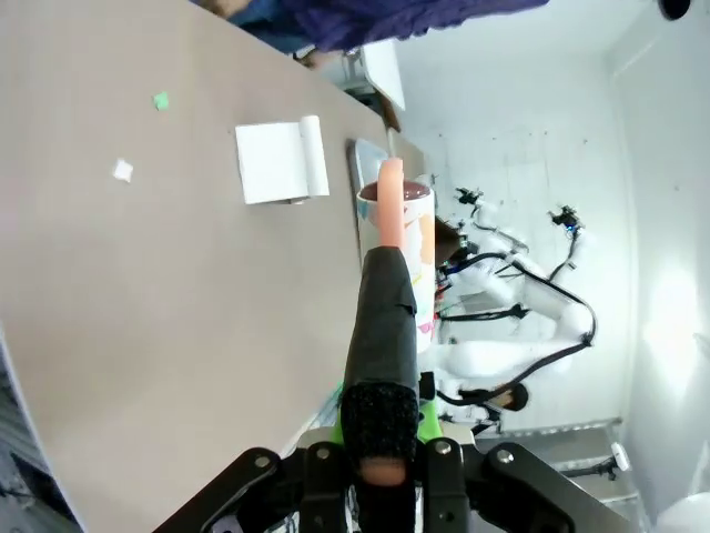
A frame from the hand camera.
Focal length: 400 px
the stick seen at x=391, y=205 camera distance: 0.18 m
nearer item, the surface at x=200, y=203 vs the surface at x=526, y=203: the surface at x=200, y=203
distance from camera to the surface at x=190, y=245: 0.39 m
